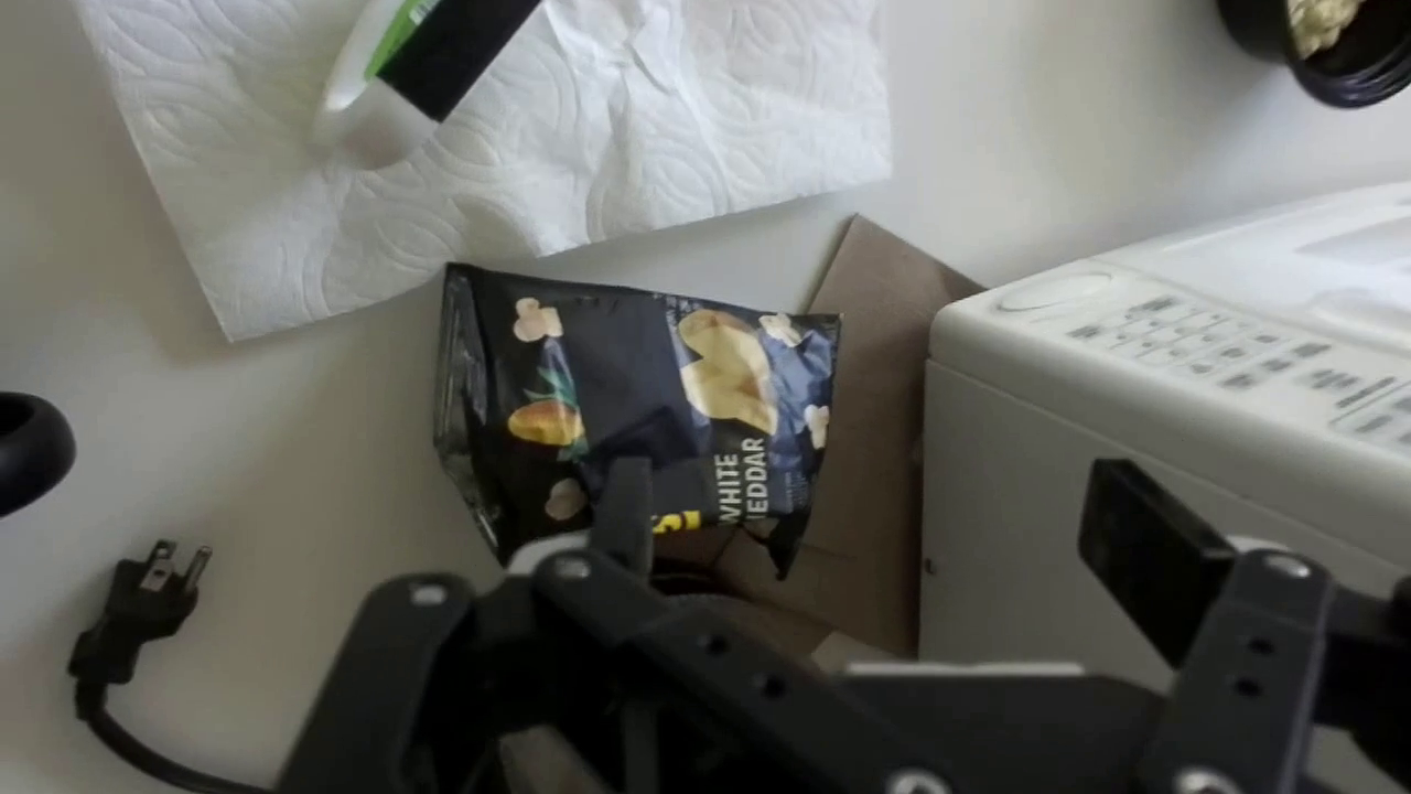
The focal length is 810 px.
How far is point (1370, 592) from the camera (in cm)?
23.7
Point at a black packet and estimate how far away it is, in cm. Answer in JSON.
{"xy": [595, 373], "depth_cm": 29.7}
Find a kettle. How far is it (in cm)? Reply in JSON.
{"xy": [36, 437], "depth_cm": 20.9}
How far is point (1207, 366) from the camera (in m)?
0.301
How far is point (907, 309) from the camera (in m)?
0.405
